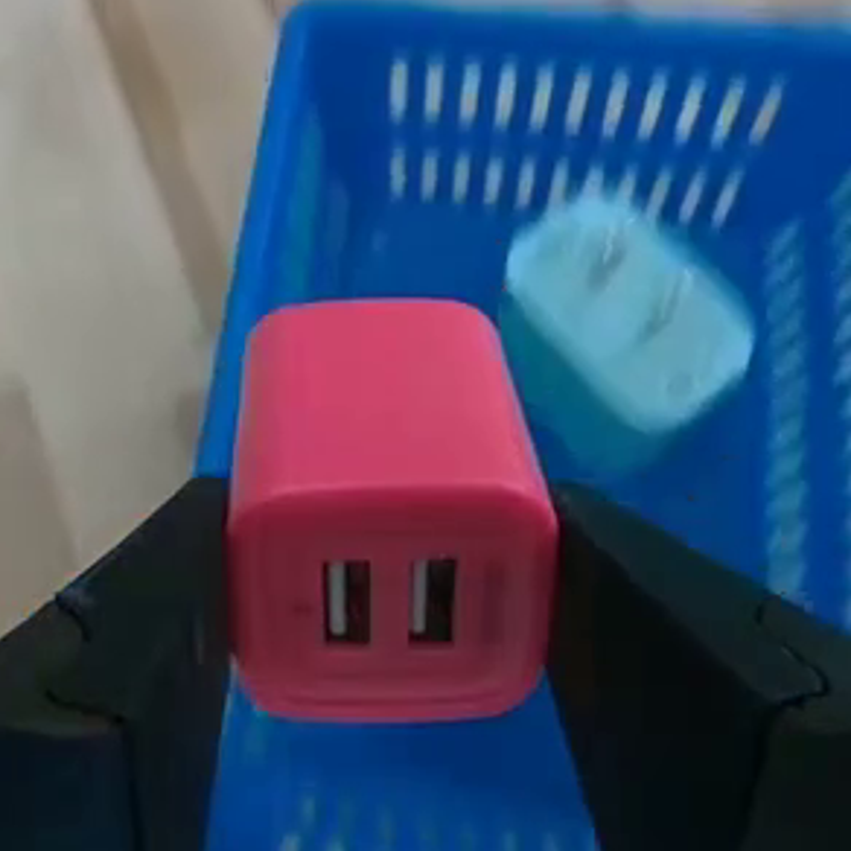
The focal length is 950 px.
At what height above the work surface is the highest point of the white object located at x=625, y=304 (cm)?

Around 4.6 centimeters.

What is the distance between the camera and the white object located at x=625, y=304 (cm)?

Around 16.8 centimeters.

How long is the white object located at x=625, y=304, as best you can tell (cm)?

Around 4.5 centimeters.

